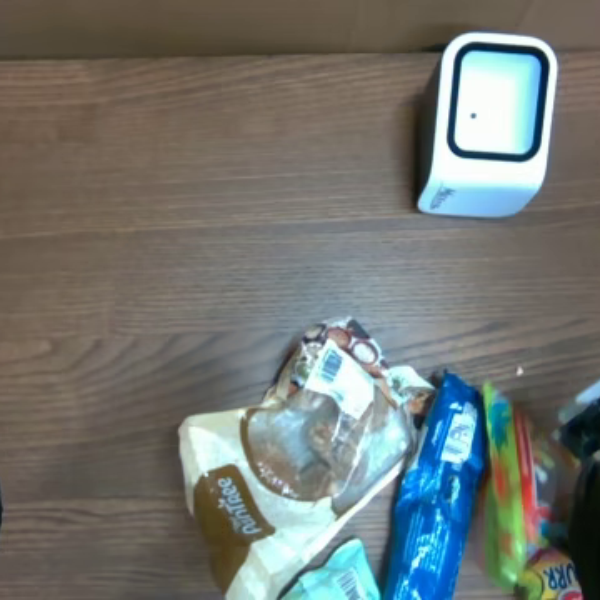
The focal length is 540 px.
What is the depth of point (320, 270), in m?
0.456
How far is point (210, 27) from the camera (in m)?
0.470
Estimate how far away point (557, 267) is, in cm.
46.4
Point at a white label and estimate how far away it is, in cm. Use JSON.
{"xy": [339, 380], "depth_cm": 40.2}
